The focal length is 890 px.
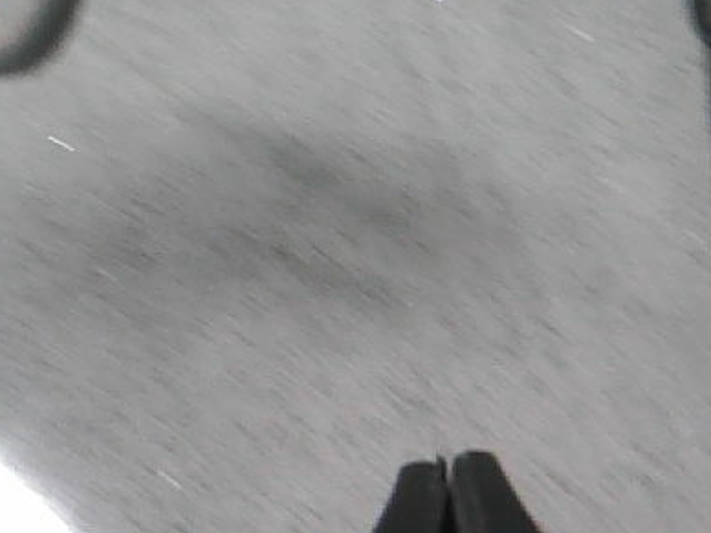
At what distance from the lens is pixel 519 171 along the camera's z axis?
0.393 m

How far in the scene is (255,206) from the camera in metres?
0.443

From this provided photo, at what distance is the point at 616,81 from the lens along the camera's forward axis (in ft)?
1.329

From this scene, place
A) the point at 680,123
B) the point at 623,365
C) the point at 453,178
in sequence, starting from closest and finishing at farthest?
the point at 623,365 → the point at 680,123 → the point at 453,178

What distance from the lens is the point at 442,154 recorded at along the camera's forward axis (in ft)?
1.370

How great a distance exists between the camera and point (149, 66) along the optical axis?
0.551 metres

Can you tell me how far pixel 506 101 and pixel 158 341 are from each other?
7.66 inches

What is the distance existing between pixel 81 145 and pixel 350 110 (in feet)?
0.538

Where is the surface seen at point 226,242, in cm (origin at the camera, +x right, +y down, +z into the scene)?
(-6.1, -1.1, 43.5)

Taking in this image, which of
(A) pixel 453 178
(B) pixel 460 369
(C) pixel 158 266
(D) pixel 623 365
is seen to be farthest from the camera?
(C) pixel 158 266

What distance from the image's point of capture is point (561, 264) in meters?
0.355

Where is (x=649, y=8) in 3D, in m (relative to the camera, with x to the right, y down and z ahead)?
(0.142, -0.125, 0.426)

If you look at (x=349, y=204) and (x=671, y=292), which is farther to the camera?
(x=349, y=204)

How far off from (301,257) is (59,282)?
0.131 m

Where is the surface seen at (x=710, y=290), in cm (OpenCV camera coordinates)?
(13.2, 0.9, 32.3)

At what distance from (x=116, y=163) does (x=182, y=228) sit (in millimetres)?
77

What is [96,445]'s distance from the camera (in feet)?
1.278

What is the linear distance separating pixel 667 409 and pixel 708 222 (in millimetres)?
84

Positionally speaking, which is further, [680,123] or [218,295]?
[218,295]

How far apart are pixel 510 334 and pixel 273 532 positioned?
0.376 ft

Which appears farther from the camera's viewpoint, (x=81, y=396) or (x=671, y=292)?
(x=81, y=396)

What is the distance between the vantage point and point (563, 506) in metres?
0.295

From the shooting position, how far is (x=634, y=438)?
0.300 meters
